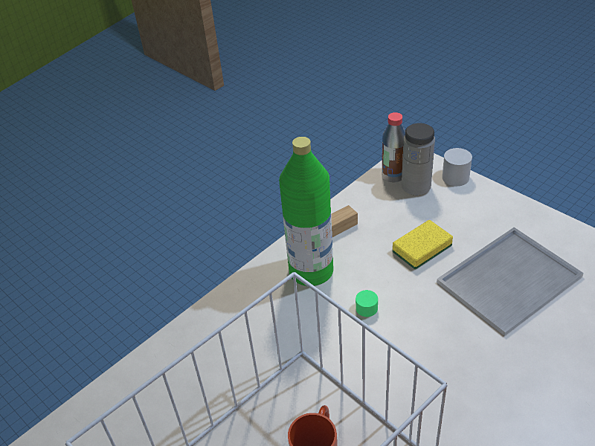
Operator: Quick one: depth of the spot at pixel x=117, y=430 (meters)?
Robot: 1.14
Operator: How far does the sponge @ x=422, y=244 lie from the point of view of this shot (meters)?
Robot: 1.36
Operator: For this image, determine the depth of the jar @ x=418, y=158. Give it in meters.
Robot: 1.43
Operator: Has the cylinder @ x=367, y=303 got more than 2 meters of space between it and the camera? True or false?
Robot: false
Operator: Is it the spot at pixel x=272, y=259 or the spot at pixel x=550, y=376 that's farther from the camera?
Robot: spot at pixel x=272, y=259
